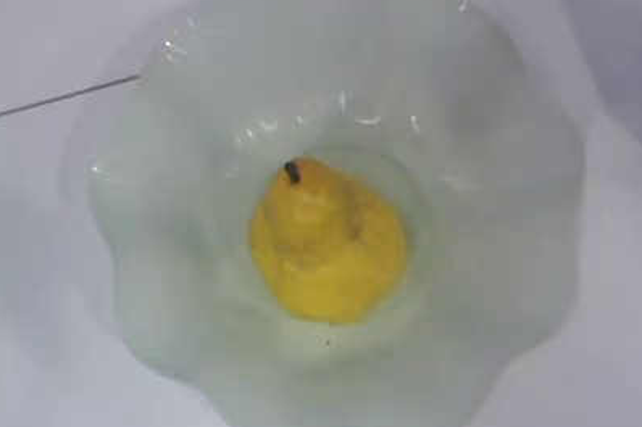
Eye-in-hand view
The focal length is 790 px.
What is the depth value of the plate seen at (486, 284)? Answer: Depth: 14.8 in.
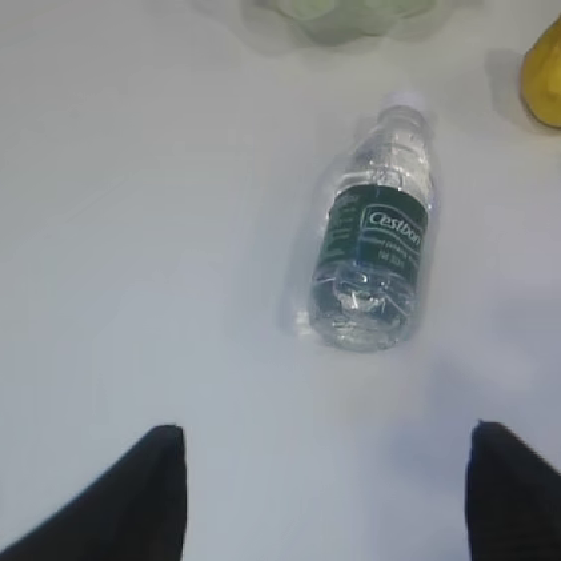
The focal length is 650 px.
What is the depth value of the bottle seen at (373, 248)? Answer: Depth: 14.3 in.
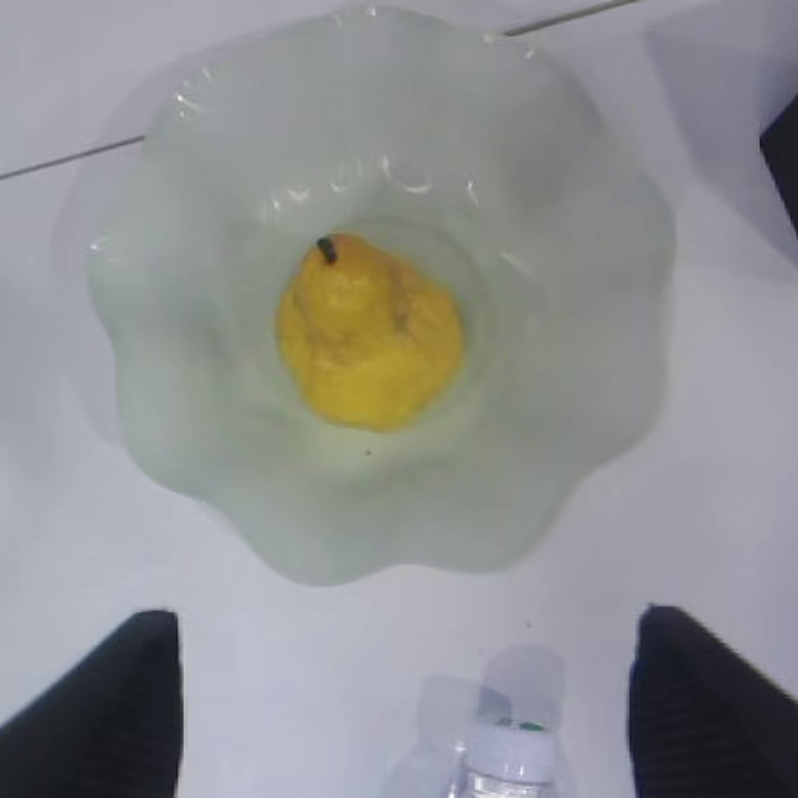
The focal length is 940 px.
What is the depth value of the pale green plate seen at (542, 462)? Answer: Depth: 14.0 in.
